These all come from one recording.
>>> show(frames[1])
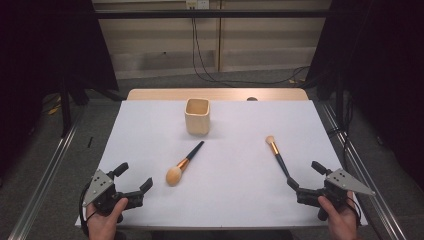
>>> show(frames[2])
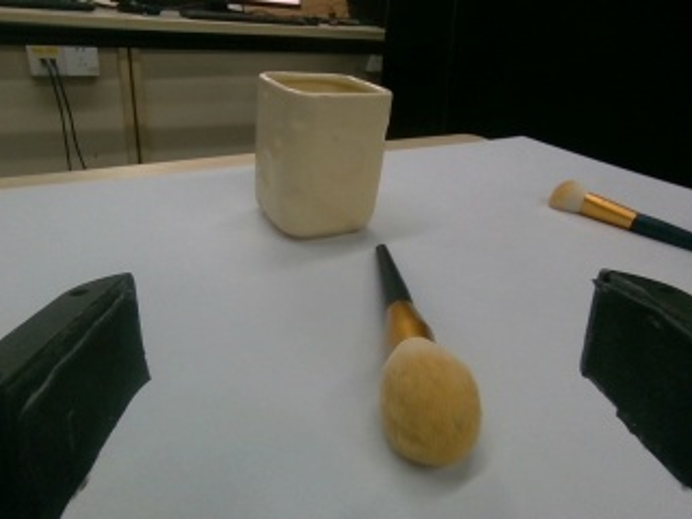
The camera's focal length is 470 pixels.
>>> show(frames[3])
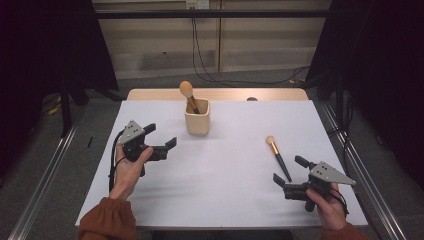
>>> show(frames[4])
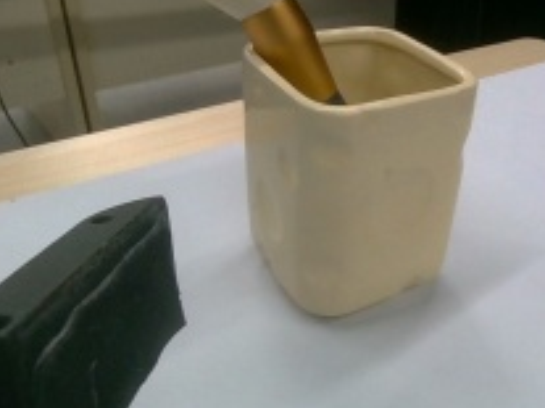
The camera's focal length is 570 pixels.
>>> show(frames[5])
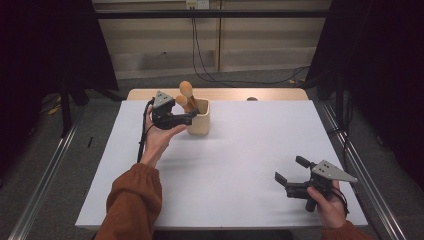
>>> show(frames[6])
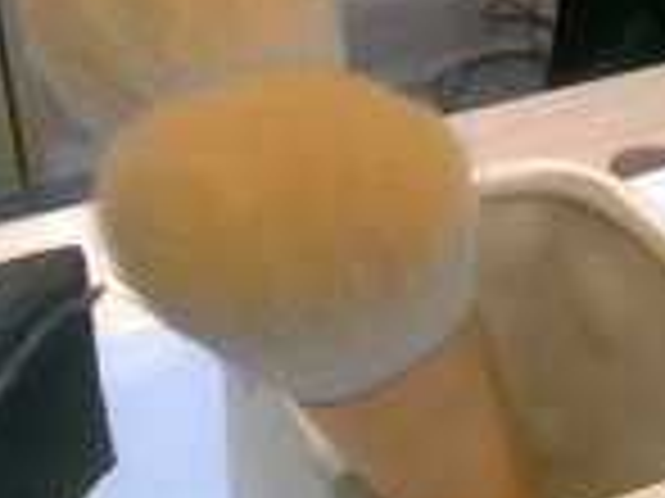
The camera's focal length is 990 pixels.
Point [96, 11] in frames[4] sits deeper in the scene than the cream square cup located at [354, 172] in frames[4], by 118.4 centimetres.
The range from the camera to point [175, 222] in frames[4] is 32.9 centimetres.
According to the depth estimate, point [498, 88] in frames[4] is 48.4 centimetres from the camera.
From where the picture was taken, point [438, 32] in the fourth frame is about 144.0 centimetres away.
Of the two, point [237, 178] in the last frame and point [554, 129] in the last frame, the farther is point [554, 129] in the last frame.
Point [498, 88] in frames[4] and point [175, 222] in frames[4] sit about 31.8 centimetres from each other.
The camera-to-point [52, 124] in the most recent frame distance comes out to 150.4 centimetres.
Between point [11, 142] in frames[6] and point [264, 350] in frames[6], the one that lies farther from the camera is point [11, 142] in frames[6].
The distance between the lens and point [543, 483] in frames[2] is 19.5 centimetres.
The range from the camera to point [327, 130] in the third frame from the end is 20.3 centimetres.
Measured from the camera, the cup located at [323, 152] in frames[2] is 32.1 centimetres away.
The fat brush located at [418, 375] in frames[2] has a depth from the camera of 18.7 centimetres.
